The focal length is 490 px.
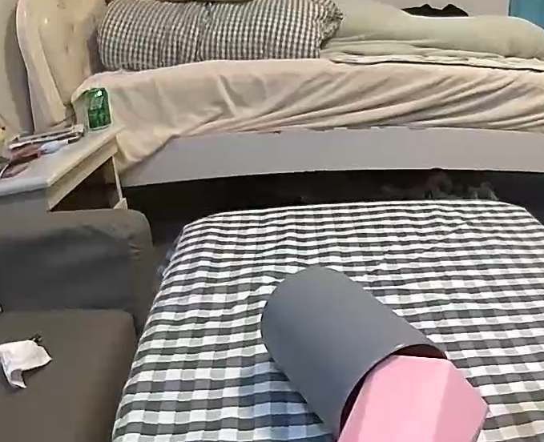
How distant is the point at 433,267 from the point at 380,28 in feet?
5.566

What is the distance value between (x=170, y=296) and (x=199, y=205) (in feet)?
4.886

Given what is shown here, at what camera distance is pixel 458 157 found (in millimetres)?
1466

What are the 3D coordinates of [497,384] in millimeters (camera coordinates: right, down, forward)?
(141, 102, 274)

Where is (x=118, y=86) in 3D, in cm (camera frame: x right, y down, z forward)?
(-49.5, -43.2, 147.8)

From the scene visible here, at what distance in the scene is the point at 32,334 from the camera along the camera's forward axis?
745 millimetres

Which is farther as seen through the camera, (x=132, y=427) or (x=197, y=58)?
(x=197, y=58)

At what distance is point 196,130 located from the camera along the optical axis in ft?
4.948

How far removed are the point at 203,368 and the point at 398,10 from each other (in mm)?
2139

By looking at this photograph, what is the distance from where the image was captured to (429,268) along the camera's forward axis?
0.418 metres

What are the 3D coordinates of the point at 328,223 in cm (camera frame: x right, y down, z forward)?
(6.0, 0.3, 52.2)

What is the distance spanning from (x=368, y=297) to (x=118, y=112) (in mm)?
1395

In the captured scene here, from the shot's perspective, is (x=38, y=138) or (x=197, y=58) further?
(x=197, y=58)

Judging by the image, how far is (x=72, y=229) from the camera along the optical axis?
2.612 feet

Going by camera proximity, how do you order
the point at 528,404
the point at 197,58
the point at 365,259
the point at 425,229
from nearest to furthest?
the point at 528,404 < the point at 365,259 < the point at 425,229 < the point at 197,58

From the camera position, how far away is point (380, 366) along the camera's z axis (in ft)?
0.710

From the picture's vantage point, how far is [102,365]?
2.253 feet

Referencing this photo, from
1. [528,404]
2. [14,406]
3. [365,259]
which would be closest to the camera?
[528,404]

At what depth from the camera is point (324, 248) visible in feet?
1.539

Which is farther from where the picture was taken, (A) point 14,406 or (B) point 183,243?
(A) point 14,406

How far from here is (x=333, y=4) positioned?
1710 millimetres

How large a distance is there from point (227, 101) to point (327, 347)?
4.378 ft

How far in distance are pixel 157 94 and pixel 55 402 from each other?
3.573ft
